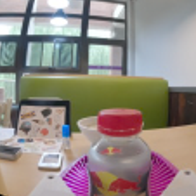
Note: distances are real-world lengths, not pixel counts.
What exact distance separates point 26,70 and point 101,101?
2.157 meters

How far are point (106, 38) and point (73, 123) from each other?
7.510ft

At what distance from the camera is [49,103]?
0.658 meters

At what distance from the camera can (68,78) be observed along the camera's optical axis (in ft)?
3.787

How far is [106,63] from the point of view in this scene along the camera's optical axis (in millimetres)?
2969

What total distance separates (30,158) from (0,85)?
2805 mm

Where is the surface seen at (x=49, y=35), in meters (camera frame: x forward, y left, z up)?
(2.734, 1.002, 1.218)

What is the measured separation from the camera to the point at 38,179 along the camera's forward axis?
287 millimetres

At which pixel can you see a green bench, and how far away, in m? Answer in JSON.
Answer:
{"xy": [89, 96], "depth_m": 1.168}

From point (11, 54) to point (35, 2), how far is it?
1.220m

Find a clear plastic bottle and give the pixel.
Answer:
[118,171]

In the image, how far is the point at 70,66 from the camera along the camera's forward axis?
2882 millimetres

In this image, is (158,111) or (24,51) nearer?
(158,111)

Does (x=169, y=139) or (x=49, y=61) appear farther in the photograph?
(x=49, y=61)

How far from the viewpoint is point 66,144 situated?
0.476 meters

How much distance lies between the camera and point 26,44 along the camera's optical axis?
2.637m

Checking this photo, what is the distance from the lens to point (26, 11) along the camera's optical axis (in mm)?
2535

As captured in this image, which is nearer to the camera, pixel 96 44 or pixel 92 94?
pixel 92 94

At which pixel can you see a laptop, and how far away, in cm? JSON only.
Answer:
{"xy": [42, 122], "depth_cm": 60.7}

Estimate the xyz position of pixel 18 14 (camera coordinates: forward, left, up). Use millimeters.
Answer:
(2481, 1752, 1692)

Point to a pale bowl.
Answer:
[89,127]
